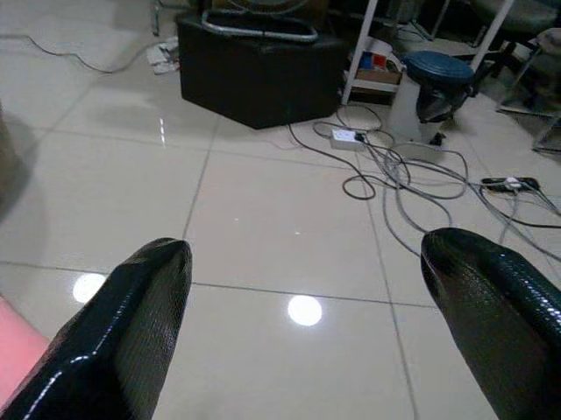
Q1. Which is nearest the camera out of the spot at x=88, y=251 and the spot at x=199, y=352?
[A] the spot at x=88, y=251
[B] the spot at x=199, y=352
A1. B

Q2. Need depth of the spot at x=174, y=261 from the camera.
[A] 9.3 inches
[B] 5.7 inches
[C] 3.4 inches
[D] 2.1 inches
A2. C

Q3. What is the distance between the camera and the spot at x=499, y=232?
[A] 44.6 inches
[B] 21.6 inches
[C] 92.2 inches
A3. A

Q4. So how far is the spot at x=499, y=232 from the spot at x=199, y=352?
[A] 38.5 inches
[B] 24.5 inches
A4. A

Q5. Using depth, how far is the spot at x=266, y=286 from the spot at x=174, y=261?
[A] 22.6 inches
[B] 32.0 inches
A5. B

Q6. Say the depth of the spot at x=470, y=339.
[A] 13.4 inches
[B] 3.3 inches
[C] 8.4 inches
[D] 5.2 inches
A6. B

